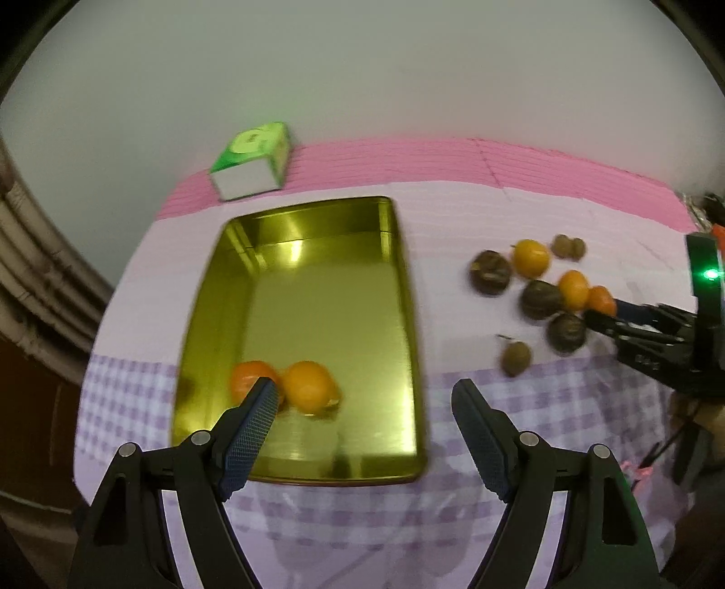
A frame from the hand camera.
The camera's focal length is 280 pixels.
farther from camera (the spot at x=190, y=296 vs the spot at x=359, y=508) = spot at x=190, y=296
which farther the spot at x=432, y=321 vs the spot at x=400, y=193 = spot at x=400, y=193
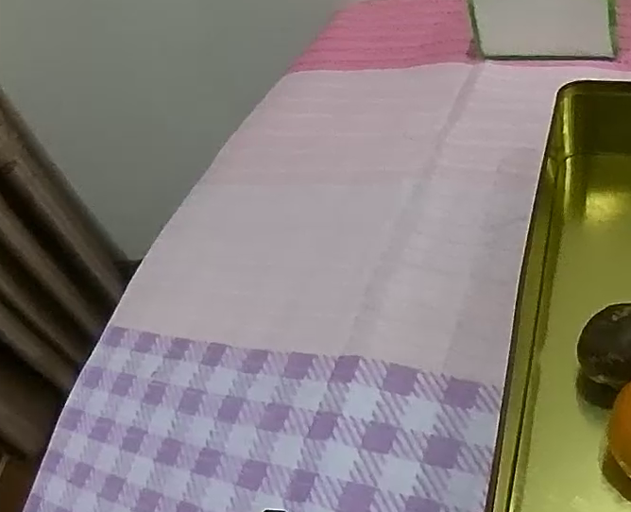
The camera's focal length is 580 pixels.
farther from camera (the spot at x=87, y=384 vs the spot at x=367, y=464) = spot at x=87, y=384
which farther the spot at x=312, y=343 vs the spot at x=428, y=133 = spot at x=428, y=133
